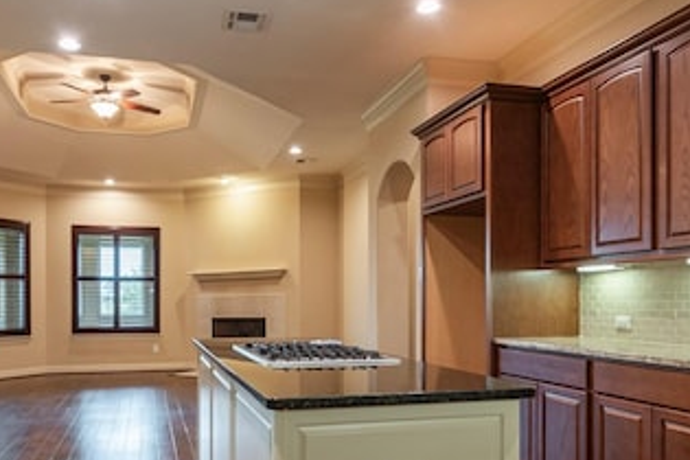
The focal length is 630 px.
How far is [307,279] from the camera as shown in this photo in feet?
30.0

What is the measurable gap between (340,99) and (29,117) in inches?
145

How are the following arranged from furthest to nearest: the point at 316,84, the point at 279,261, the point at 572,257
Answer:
the point at 279,261
the point at 316,84
the point at 572,257

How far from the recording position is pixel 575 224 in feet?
12.5

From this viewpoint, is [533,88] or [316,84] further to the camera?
[316,84]

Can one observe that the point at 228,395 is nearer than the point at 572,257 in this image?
Yes

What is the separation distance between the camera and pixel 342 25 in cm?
445

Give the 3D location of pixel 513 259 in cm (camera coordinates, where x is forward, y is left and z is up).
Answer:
(401, -102, -20)

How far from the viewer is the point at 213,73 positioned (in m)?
5.31

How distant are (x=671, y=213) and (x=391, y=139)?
3006mm

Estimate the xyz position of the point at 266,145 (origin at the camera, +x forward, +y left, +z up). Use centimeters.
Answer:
(761, 96, 97)

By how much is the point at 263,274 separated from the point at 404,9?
564cm

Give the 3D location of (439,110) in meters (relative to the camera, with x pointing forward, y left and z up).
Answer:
(5.04, -0.69, 0.88)

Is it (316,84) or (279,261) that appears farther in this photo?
(279,261)

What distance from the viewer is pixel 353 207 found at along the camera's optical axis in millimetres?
8787

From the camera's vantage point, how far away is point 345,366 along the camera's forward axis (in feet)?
7.61

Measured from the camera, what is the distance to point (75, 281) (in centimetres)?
931

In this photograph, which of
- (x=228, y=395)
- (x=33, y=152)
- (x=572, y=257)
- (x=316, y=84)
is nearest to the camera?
(x=228, y=395)

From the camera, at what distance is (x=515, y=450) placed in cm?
189

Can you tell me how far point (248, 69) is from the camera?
5216mm

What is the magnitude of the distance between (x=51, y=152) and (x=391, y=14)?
542 cm

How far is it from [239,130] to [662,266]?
497cm

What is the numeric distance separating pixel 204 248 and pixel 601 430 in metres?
7.44
